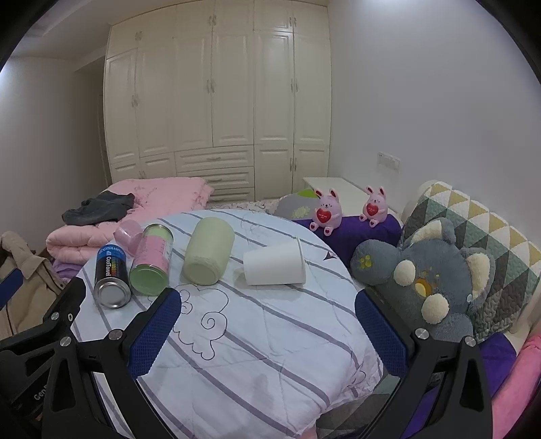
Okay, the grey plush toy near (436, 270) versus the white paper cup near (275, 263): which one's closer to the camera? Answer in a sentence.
Pretty sure it's the white paper cup.
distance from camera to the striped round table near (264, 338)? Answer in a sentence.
The depth is 23.2 cm.
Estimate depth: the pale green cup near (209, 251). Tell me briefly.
Maybe 30.8 cm.
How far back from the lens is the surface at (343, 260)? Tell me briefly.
Maybe 79.2 cm.
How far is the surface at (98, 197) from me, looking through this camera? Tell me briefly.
Approximately 100.4 cm.
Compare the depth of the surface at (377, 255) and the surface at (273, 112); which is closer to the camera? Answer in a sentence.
Pretty sure it's the surface at (377, 255).
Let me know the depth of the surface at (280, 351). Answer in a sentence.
It's about 21.5 cm away.
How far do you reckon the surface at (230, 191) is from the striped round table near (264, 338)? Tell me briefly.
Roughly 194.4 cm.
